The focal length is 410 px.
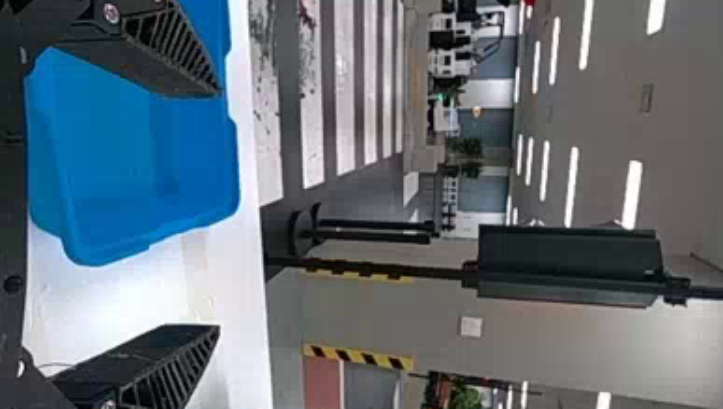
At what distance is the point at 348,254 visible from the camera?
9.289 feet

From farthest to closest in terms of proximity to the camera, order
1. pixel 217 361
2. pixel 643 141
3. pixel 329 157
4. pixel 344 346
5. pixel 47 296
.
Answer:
pixel 643 141 → pixel 329 157 → pixel 344 346 → pixel 217 361 → pixel 47 296

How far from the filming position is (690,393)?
223.5 centimetres

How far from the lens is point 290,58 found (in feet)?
8.33

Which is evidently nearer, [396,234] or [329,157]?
[396,234]

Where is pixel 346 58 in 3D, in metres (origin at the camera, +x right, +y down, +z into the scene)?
(-0.130, -1.285, 3.581)

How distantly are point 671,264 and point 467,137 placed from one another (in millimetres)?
8542

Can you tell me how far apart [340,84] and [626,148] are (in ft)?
9.75

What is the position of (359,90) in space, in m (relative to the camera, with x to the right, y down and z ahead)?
(-0.017, -1.141, 4.068)

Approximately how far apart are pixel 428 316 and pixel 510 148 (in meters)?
9.04

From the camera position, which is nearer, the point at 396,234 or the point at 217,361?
the point at 217,361

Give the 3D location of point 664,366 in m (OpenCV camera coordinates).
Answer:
(1.730, 0.931, 2.248)

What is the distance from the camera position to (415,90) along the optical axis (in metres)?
7.18

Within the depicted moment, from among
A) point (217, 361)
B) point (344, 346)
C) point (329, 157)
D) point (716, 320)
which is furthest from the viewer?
point (329, 157)

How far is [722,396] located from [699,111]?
6.320 feet

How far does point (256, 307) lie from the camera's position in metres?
0.73

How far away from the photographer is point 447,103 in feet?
30.58

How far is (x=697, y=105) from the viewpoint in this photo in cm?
290.9

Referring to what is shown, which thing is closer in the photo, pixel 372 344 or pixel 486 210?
pixel 372 344

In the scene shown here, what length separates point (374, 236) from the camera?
260.3 cm

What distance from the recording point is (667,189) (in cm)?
322.8

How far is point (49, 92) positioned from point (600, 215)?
17.410ft

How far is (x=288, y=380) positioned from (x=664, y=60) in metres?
4.01
